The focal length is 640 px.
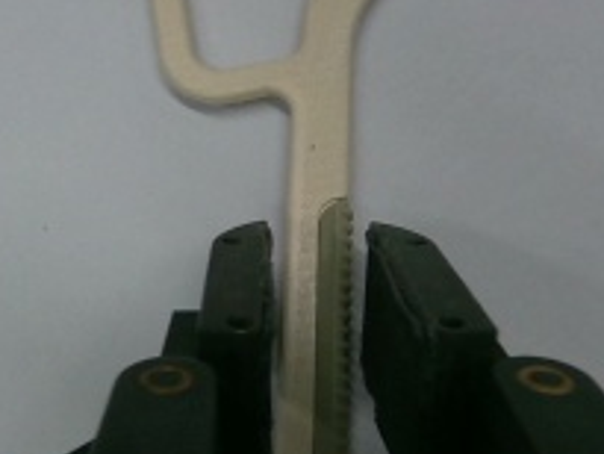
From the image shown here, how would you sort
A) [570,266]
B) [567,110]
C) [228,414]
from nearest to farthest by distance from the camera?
[228,414] < [570,266] < [567,110]

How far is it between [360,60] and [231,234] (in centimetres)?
4.0

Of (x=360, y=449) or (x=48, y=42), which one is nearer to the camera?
(x=360, y=449)

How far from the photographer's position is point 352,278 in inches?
3.84

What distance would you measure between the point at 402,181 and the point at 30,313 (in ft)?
0.203

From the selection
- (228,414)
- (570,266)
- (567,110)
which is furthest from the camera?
(567,110)

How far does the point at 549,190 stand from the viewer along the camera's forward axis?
99mm

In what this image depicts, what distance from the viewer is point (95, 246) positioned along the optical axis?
0.101 meters

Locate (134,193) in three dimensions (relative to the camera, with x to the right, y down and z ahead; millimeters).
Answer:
(-28, -6, 103)

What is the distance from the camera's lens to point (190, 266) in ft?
0.330

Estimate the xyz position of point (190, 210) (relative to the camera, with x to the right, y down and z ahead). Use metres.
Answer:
(-0.018, -0.003, 0.103)

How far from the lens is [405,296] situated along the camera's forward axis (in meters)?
0.081

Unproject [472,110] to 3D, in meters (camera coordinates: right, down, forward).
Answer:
(0.027, -0.019, 0.106)

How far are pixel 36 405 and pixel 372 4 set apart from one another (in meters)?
0.094

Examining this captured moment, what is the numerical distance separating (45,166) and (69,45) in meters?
0.024

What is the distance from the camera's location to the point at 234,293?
79 millimetres

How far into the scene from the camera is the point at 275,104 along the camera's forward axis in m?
0.106

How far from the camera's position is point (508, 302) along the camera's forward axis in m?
0.096

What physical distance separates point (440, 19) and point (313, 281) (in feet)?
0.203

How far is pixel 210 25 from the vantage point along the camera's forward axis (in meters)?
0.110

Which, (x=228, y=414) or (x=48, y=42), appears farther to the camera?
(x=48, y=42)
